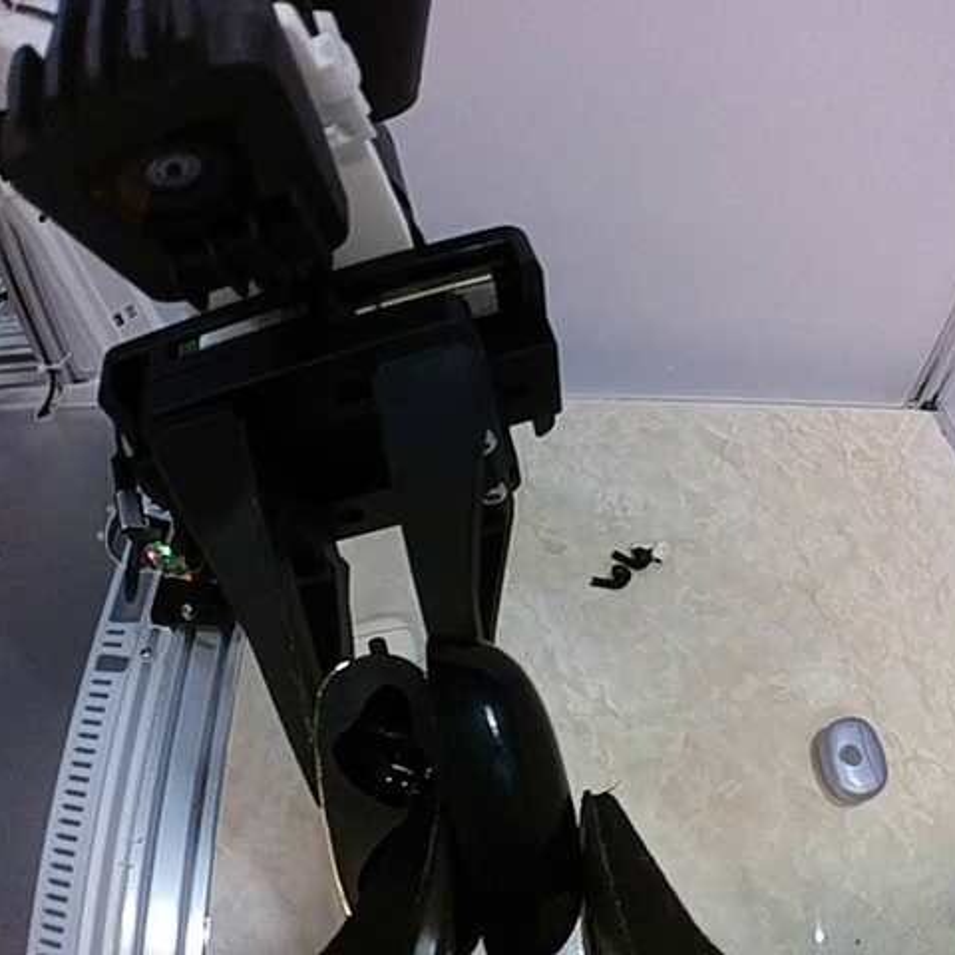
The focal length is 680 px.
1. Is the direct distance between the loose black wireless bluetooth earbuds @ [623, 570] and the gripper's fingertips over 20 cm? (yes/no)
yes
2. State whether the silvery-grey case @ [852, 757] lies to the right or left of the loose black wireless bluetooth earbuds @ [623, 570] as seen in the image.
right
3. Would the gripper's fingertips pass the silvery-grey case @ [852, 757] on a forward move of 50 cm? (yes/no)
yes
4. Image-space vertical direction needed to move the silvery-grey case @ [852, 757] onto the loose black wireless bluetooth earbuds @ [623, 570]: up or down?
up
